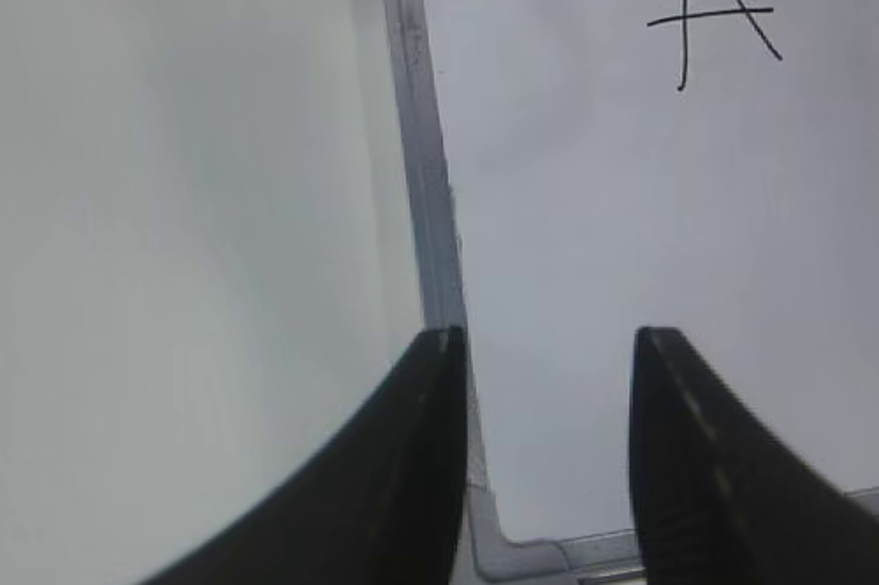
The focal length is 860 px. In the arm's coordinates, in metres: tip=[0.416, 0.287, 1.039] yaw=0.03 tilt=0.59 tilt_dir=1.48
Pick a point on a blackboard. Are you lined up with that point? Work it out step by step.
Blackboard: pixel (433, 174)
Spot straight below the gripper: (499, 376)
Offset right in the picture ~ -0.030 m
Offset up in the picture ~ 0.085 m
Picture right, in the arm's axes = (cos(yaw), sin(yaw)) = (cos(0.03), sin(0.03)) = (1.000, 0.030)
Picture up, in the arm's axes = (-sin(yaw), cos(yaw)) = (-0.030, 1.000)
Move = offset right * picture right + offset up * picture up = -0.030 * (1.000, 0.030) + 0.085 * (-0.030, 1.000) = (-0.033, 0.084) m
Target = tip + move = (0.416, 0.287) + (-0.033, 0.084) = (0.383, 0.371) m
Length of the move = sqrt((-0.033)**2 + 0.084**2) = 0.090 m
Lined up (within 0.02 m)? 0.090 >= 0.02, so no
